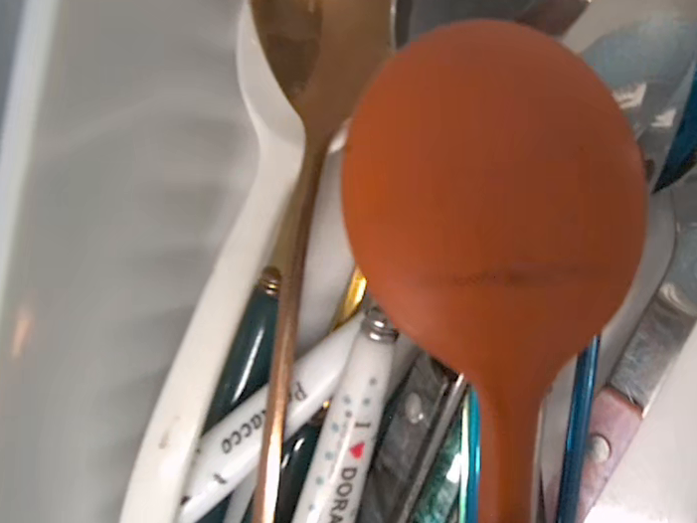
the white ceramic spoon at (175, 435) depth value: 17.1 cm
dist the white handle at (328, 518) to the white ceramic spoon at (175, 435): 4.0 cm
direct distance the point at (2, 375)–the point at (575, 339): 10.5 cm
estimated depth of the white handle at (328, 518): 16.6 cm
